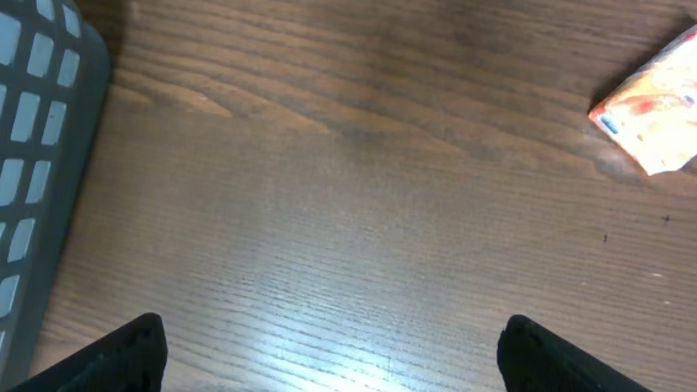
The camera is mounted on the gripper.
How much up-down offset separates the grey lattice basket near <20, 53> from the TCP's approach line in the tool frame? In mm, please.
Up by 50 millimetres
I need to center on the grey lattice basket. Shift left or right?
Left
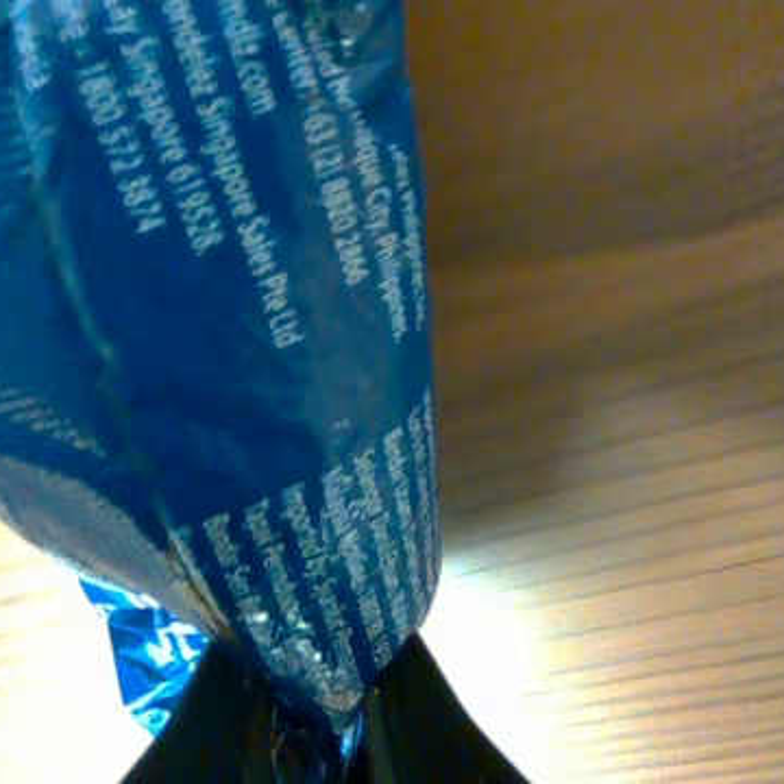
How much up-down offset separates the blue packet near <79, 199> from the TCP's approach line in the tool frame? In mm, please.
Up by 62 millimetres
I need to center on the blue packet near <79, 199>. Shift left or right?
Left
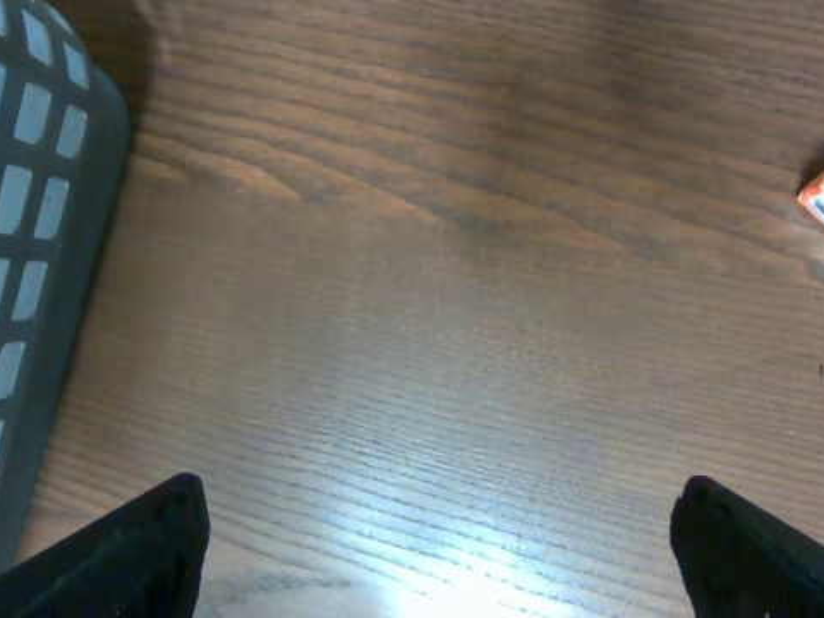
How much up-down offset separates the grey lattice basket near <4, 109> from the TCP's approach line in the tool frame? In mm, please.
Up by 50 millimetres
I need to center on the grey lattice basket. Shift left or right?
Left
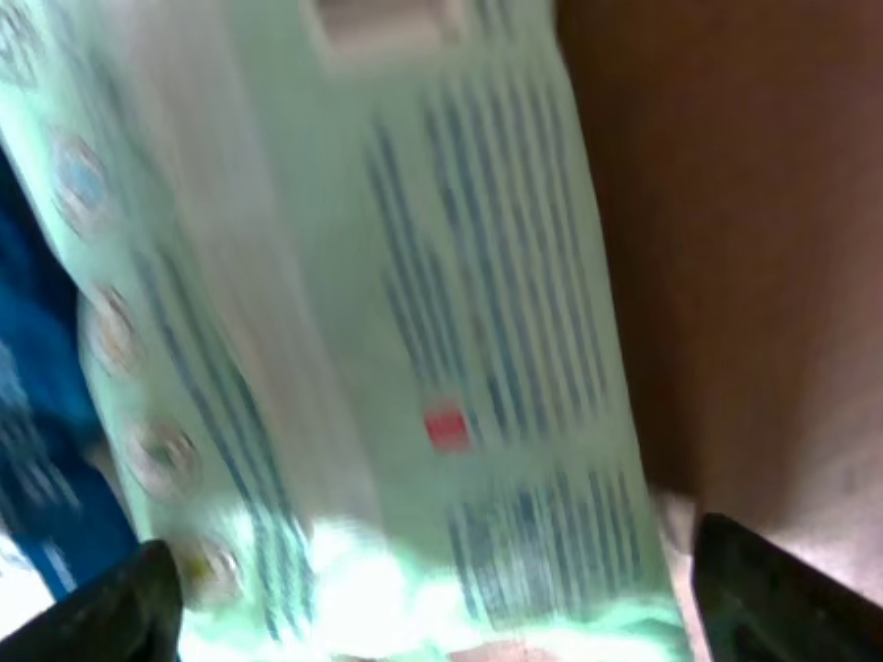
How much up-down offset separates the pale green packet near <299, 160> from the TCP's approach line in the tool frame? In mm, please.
Up by 61 millimetres
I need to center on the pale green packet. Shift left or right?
Left
